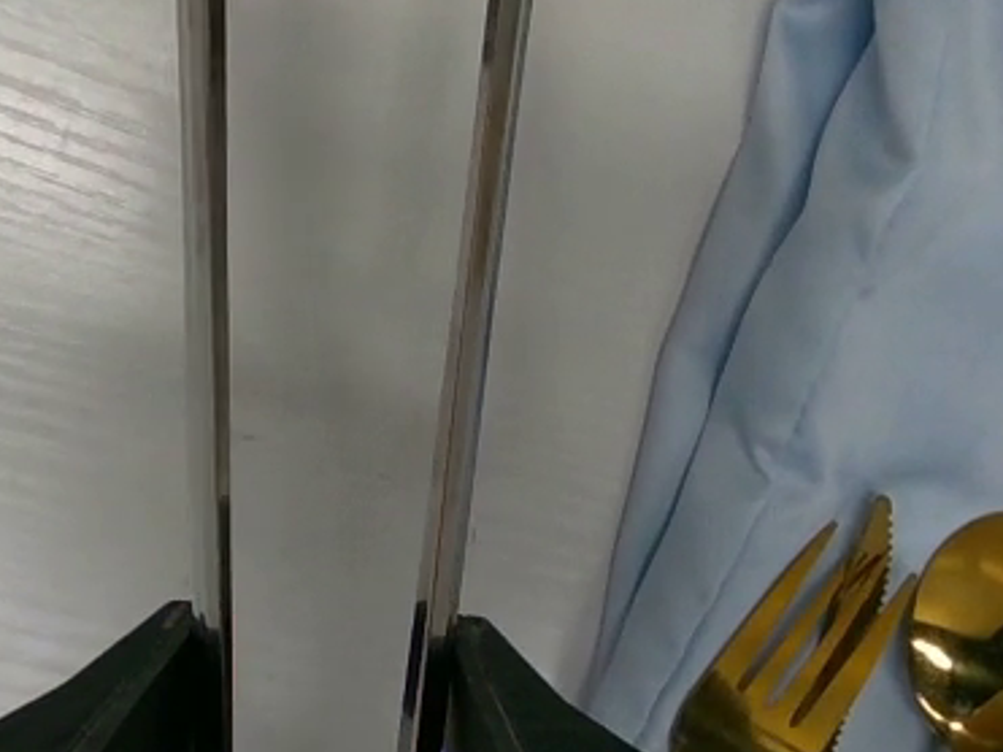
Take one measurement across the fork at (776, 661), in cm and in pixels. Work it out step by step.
Real size ~ 2.6 cm
Opposite edges: (730, 639), (853, 700)
Size in pixels = sqrt((853 - 730)**2 + (700 - 639)**2) = 137 px
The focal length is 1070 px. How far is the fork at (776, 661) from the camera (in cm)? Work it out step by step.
Depth = focal length * real size / size in pixels = 1070 * 2.6 / 137 = 20.3 cm
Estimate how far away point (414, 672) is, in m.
0.196
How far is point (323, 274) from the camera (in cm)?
17.8
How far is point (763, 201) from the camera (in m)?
0.173
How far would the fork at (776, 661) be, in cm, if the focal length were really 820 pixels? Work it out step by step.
Depth = focal length * real size / size in pixels = 820 * 2.6 / 137 = 15.6 cm
